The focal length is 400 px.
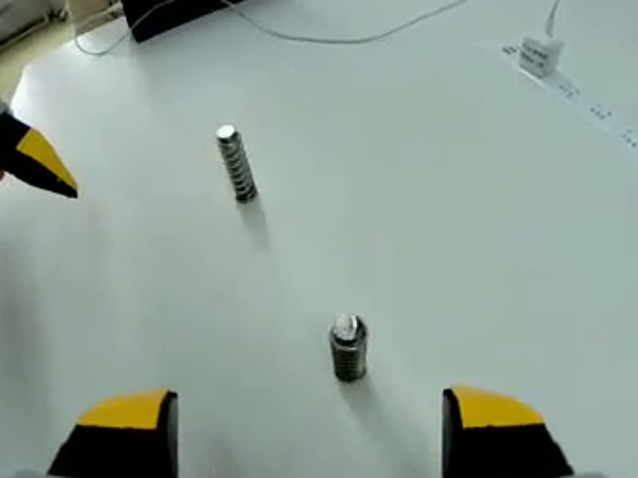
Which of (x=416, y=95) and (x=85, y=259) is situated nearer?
(x=85, y=259)

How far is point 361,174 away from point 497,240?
0.341 ft

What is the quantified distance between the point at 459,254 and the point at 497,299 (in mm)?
37

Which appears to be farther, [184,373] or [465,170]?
[465,170]

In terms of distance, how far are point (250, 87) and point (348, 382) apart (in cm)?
28.1

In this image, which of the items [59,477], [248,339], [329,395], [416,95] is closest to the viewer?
[59,477]

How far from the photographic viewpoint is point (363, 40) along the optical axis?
39.0 cm

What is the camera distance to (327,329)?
8.29 inches

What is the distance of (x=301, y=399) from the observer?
0.189 m

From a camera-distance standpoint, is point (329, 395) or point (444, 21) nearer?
point (329, 395)

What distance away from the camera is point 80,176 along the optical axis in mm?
306

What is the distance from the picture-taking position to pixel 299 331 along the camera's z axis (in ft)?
0.694

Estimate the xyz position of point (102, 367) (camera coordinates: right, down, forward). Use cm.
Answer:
(-12.8, 7.9, 20.4)

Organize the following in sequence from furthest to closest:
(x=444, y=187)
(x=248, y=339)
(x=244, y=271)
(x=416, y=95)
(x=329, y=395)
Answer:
1. (x=416, y=95)
2. (x=444, y=187)
3. (x=244, y=271)
4. (x=248, y=339)
5. (x=329, y=395)

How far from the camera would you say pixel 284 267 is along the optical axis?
237 millimetres

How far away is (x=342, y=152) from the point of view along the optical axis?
0.947ft

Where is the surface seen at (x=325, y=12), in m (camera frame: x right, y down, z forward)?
(0.009, -0.286, 0.445)

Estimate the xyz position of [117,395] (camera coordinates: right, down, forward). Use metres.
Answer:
(-0.113, 0.092, 0.194)

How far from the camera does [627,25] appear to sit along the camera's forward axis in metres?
0.420

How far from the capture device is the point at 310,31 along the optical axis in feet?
1.359

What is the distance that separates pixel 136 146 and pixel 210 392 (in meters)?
0.231

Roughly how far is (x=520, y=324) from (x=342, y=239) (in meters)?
0.118
